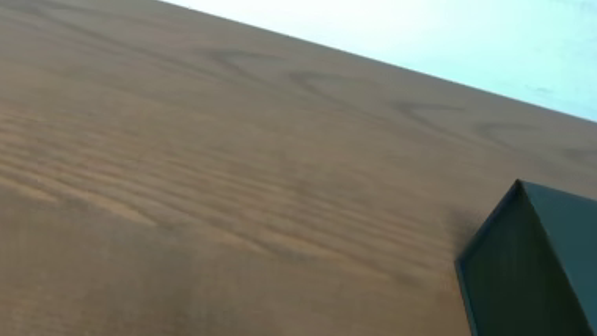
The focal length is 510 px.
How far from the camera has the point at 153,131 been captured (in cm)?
38.7

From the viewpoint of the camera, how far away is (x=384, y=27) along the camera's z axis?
0.62 metres

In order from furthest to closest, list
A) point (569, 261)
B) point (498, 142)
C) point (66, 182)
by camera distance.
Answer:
point (498, 142)
point (66, 182)
point (569, 261)

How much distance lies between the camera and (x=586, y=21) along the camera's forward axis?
0.63 meters

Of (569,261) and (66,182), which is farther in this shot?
(66,182)

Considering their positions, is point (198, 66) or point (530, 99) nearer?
point (198, 66)

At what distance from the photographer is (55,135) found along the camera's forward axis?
1.138 feet

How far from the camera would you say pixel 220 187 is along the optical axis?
0.36 m

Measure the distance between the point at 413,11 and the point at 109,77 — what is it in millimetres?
364

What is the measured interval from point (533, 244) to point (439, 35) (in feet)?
1.28

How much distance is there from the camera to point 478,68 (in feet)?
2.14

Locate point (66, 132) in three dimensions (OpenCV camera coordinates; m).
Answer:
(-0.167, -0.026, 0.354)

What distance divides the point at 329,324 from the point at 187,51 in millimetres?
320

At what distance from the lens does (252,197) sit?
14.33 inches

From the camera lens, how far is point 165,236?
30.9 centimetres

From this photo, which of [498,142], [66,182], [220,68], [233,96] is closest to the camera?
[66,182]

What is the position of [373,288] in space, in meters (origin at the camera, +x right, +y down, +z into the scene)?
(0.047, 0.078, 0.333)

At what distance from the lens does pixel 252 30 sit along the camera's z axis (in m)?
0.59

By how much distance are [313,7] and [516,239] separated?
0.39m

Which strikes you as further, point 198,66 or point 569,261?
point 198,66

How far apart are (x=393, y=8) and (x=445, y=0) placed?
0.192ft

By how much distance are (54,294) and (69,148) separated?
0.406ft

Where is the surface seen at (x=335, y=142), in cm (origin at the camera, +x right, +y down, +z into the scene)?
(3.1, -2.2, 45.6)
